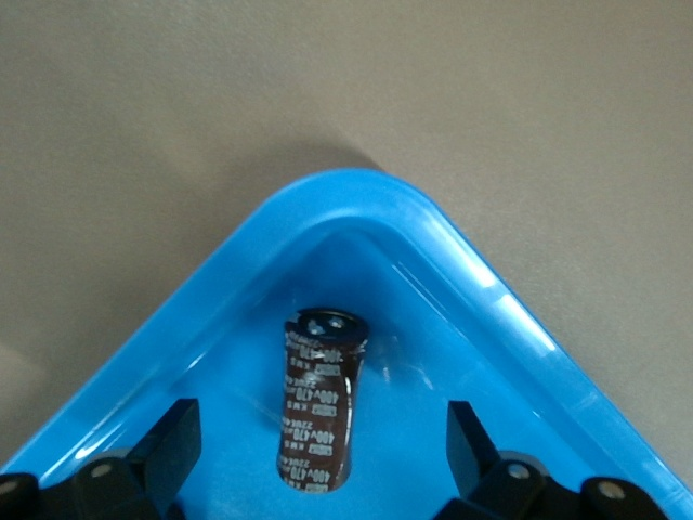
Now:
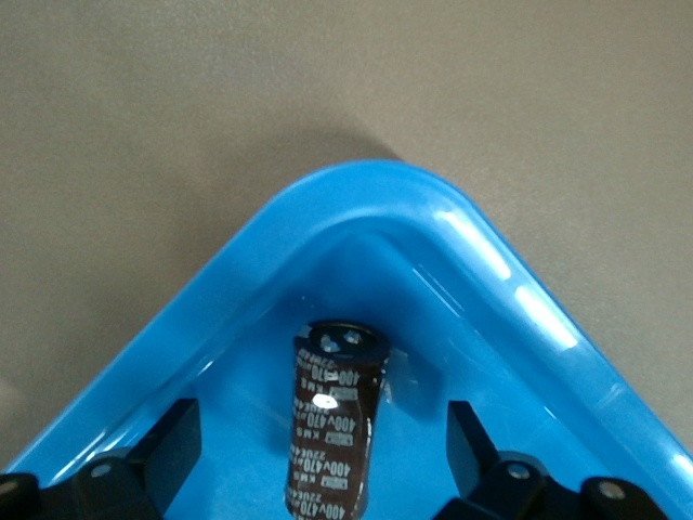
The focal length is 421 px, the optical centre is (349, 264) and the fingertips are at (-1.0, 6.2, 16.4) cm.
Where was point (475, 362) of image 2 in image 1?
[449, 347]
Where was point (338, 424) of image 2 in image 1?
[323, 397]
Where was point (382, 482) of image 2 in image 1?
[365, 453]
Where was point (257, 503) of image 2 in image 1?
[252, 475]
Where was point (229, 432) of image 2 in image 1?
[226, 410]
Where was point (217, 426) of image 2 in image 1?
[215, 404]
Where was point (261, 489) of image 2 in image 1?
[256, 462]
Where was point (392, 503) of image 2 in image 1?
[374, 473]
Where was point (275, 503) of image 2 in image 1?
[269, 475]
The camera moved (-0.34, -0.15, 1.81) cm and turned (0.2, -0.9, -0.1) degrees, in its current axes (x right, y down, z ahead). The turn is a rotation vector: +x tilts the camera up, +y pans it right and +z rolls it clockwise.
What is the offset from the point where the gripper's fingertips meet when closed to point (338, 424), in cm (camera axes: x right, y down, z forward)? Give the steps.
Match in image 1: (323, 397)
Lens distortion: small
With the camera's turn undone = (323, 397) rotated by (-0.2, 0.9, 0.1) degrees = (329, 398)
Parallax in y = 398 - 424 = -26 px
Pixels from centre = 398 - 264 = 134 px
Depth = (focal length * move down - pixels from centre * move ahead) / parallax = (421 * (-0.15) - 134 * 1.81) / (-26) = (-63.15 - 242.54) / (-26) = -305.69 / (-26) = 11.8 cm
Right of the camera = (x - centre x) * depth / focal length = (338 - 349) * 11.8 / 421 = -0.3 cm
Down from the camera = (y - centre y) * depth / focal length = (424 - 264) * 11.8 / 421 = 4.5 cm
Offset = (right, down, depth) - fingertips = (-0.3, 4.5, 11.8) - (-1.0, 6.2, 16.4) = (0.7, -1.7, -4.6) cm
Would the fingertips close on that exact spot? no
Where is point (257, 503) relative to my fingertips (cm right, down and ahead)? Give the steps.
Match in image 1: (252, 475)
Lens distortion: small
With the camera's turn undone = (252, 475) rotated by (-0.2, 0.9, 0.1) degrees = (258, 476)
Parallax in y = 476 - 503 = -27 px
Pixels from centre = 476 - 264 = 212 px
Depth = (focal length * move down - pixels from centre * move ahead) / parallax = (421 * (-0.15) - 212 * 1.81) / (-27) = (-63.15 - 383.72) / (-27) = -446.87 / (-27) = 16.6 cm
Right of the camera = (x - centre x) * depth / focal length = (257 - 349) * 16.6 / 421 = -3.6 cm
Down from the camera = (y - centre y) * depth / focal length = (503 - 264) * 16.6 / 421 = 9.4 cm
Offset = (right, down, depth) - fingertips = (-3.6, 9.4, 16.6) - (-1.0, 6.2, 16.4) = (-2.6, 3.2, 0.2) cm
Would the fingertips close on that exact spot? no
